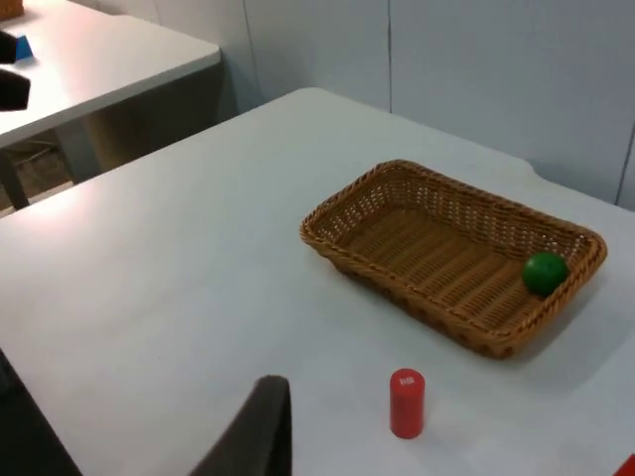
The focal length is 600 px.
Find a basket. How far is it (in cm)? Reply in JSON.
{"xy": [427, 302], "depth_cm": 58.3}
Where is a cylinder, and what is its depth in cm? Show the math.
Pixel: (407, 403)
Opposite edges: (390, 403), (424, 403)
Apparent size = 424 - 390 = 34 px
Real size ≈ 2.8 cm
Distance from the camera = focal length * real size / apparent size = 600 * 2.8 / 34 = 49.4 cm
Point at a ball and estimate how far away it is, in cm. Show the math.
Pixel: (545, 273)
Opposite edges: (528, 288), (560, 256)
Apparent size = sqrt((560 - 528)^2 + (288 - 256)^2) = 45 px
Real size ≈ 4.5 cm
Distance from the camera = focal length * real size / apparent size = 600 * 4.5 / 45 = 60.0 cm
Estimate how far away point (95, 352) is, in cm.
64.4
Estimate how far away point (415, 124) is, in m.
1.017
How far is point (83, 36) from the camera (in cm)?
155.7
